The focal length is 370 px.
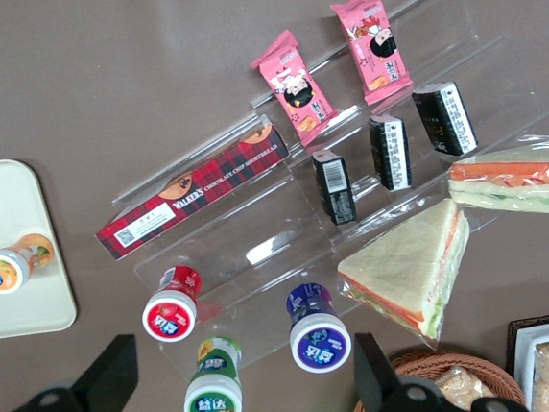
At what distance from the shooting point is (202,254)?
534mm

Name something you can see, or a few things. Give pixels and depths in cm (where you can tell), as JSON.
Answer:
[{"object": "sandwich", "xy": [513, 182], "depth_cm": 33.7}, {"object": "biscuit box", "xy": [196, 194], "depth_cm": 41.2}, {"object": "clear stepped display rack", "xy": [277, 224]}]

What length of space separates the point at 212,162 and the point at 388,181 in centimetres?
18.9

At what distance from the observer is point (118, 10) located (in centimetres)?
45.8

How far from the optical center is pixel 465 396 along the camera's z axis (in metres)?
0.596

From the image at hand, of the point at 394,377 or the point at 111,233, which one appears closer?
the point at 394,377

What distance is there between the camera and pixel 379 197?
489 millimetres

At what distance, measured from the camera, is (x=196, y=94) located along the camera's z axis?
48.9 centimetres

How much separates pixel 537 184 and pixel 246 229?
1.125 ft

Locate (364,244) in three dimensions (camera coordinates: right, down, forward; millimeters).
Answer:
(98, 42, 406)

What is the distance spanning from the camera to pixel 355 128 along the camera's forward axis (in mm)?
505

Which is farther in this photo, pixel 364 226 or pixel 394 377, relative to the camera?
pixel 364 226

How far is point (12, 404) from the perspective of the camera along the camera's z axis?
0.604 metres

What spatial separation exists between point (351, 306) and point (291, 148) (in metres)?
0.219

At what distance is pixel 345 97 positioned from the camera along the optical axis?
0.496 m

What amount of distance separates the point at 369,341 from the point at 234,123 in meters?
0.416

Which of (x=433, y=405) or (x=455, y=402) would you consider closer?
(x=433, y=405)

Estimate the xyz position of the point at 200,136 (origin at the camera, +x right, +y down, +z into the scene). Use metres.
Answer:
(-0.101, -0.094, 0.504)
